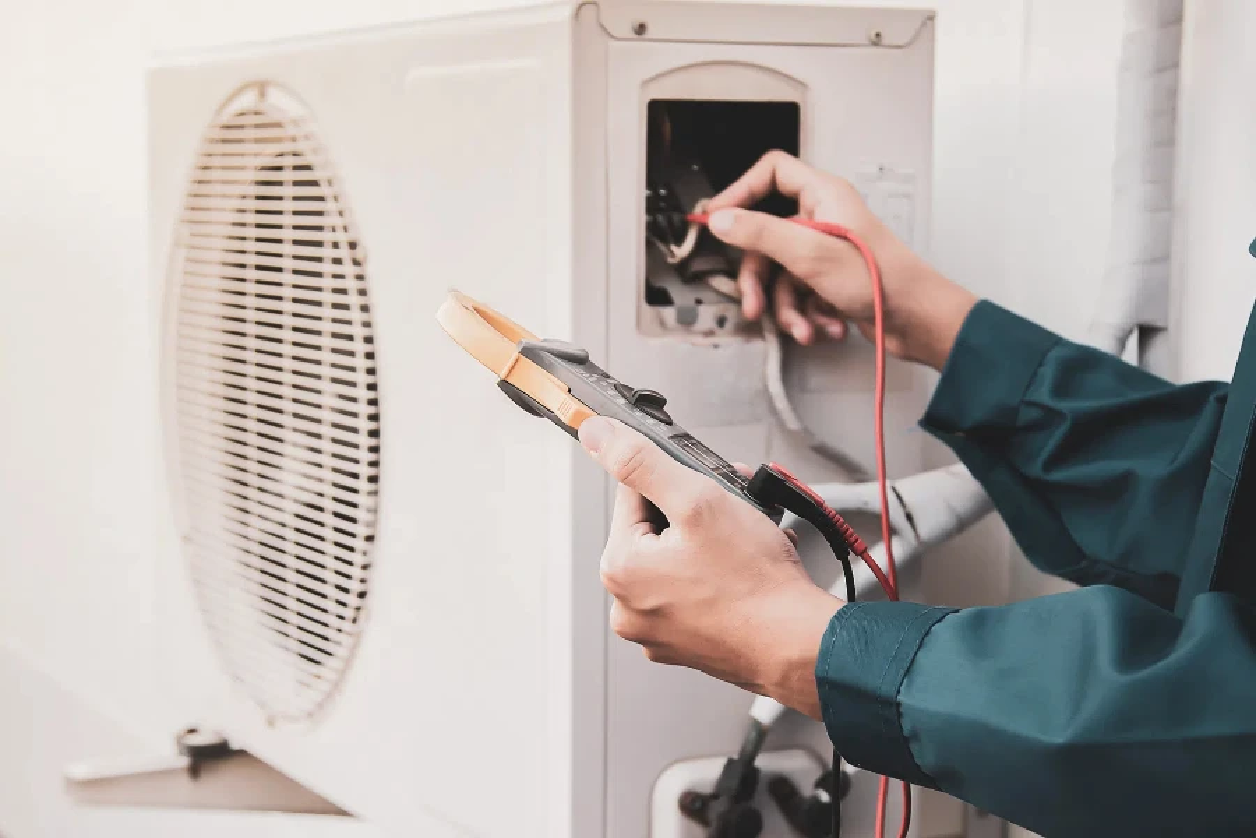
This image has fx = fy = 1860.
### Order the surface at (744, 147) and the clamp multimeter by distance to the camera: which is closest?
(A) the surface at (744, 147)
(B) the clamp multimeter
B

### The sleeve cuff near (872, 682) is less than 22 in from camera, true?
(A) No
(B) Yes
A

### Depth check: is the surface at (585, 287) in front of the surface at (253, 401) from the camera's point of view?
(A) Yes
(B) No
A

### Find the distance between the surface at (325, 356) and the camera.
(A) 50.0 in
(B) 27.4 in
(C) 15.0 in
A

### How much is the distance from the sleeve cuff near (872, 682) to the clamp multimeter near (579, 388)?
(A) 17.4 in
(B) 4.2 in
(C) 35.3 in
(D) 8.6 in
D

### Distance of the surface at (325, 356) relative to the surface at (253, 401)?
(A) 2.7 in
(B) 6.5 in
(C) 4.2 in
C

